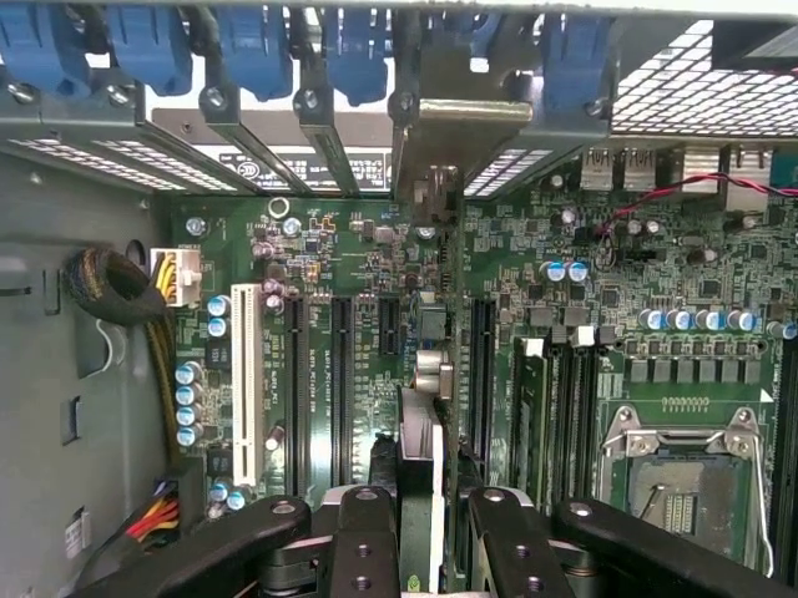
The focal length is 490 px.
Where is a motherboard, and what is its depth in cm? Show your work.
Location: (619, 358)
Endpoints: (177, 323), (780, 383)
Apparent span = √((780 - 177)² + (383 - 323)²) = 606 px
Actual span ≈ 27.4 cm
Distance = focal length · actual span / apparent span = 490 · 27.4 / 606 = 22.2 cm
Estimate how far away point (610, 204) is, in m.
0.214
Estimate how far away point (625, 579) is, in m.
0.090
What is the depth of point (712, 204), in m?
0.195
